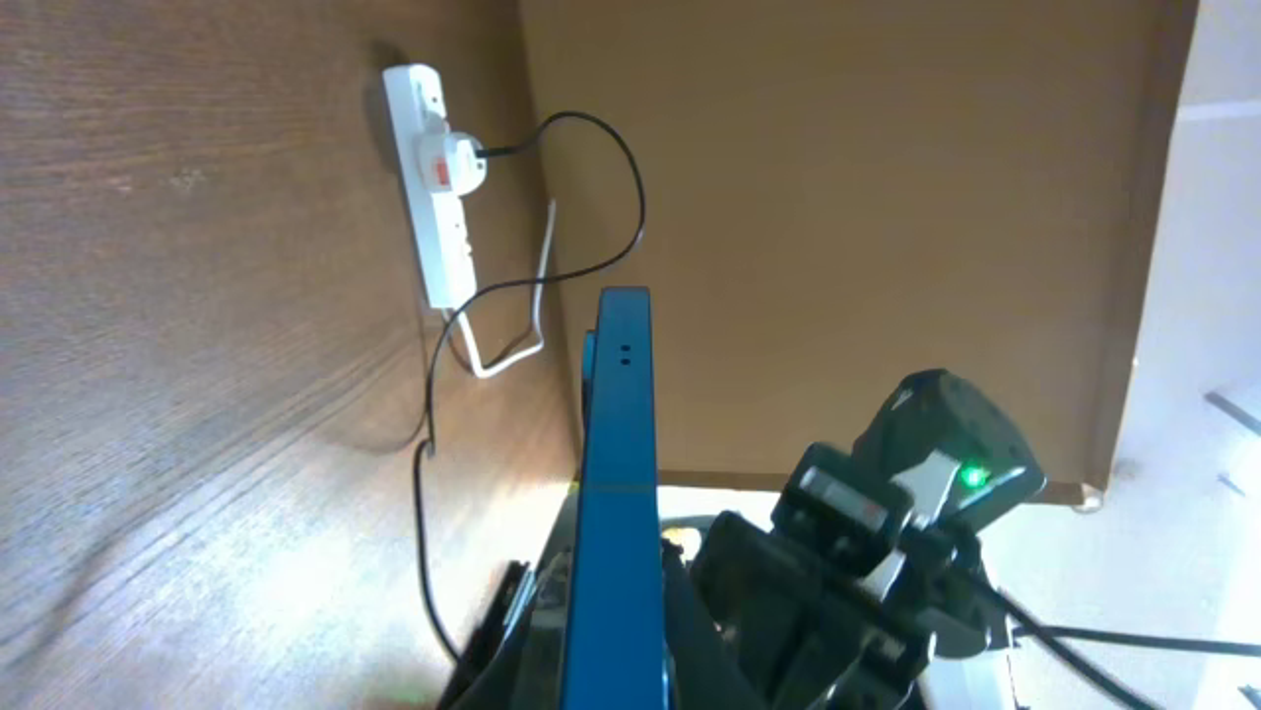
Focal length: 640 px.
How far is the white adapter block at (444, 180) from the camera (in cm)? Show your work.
True size ≈ 20.3 cm
Edges: (423, 66), (466, 300)
Size in the image = √((466 − 423)² + (300 − 66)²) = 238 px
Depth = focal length × true size / size in the image = 640 × 20.3 / 238 = 54.6 cm
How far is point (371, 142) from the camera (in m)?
0.498
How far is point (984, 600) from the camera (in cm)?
33.2
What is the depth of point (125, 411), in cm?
29.2
